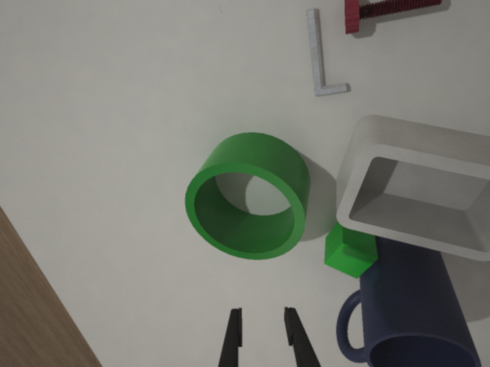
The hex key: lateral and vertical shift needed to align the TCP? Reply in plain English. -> To center the hex key on the tool axis, the gripper moves 38 mm to the right and 122 mm up.
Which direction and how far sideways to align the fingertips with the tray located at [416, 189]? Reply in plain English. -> The left-right offset of the tray with respect to the end effector is 120 mm to the right.
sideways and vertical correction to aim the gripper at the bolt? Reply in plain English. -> Depth aside, aligning with the bolt needs a move of 64 mm to the right and 145 mm up.
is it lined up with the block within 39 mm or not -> No
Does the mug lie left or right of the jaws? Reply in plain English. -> In the photo, the mug is found to the right of the gripper.
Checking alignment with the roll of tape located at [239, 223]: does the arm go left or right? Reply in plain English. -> To grasp the roll of tape, the jaws have to slide left.
